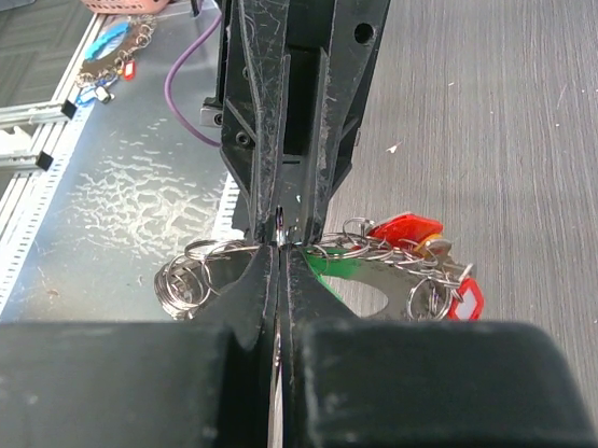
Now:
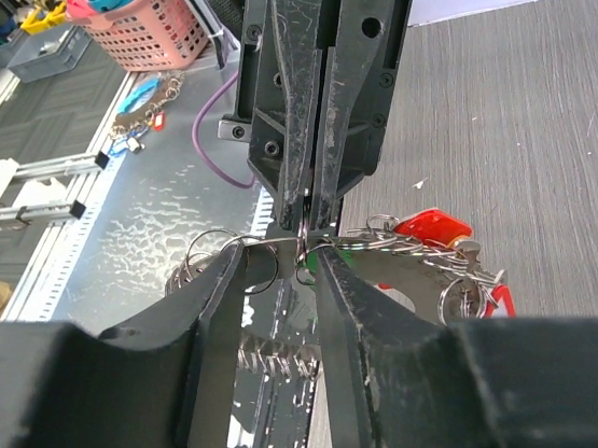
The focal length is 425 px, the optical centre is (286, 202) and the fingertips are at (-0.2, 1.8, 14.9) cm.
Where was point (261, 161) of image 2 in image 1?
[233, 151]
